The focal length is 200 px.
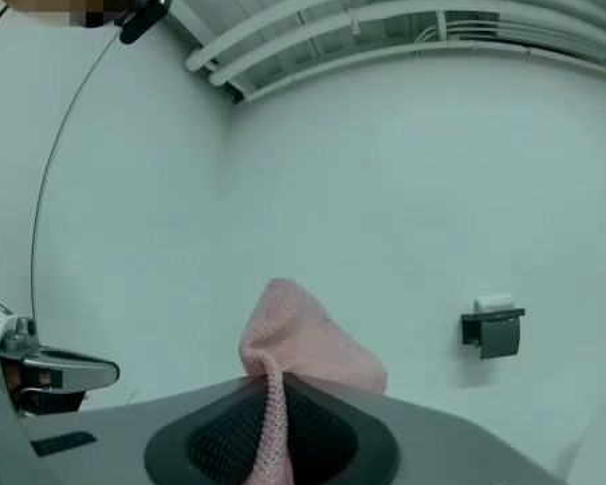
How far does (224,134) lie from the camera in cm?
123.9

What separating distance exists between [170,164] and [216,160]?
359 mm

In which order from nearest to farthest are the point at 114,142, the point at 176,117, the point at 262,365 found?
the point at 262,365 → the point at 114,142 → the point at 176,117

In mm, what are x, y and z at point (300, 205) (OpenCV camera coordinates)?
(-8, -163, 902)

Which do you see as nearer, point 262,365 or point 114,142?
point 262,365

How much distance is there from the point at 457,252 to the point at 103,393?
1.26 m

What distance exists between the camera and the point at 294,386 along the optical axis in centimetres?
8.1

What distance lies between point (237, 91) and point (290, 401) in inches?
76.47

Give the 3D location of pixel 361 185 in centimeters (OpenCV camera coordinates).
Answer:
(23.9, -23.4, 82.9)

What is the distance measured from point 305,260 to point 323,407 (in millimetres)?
755

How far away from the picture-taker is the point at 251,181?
105.5 centimetres

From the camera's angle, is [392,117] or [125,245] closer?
[125,245]

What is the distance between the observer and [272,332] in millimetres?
110

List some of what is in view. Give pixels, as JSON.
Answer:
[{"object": "paper holder", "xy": [494, 331]}, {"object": "pink cloth", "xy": [294, 336]}]

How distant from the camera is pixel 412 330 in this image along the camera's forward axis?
0.60m

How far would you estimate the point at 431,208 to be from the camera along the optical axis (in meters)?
0.70

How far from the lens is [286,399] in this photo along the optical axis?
8.2cm

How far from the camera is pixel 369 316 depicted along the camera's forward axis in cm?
66.8
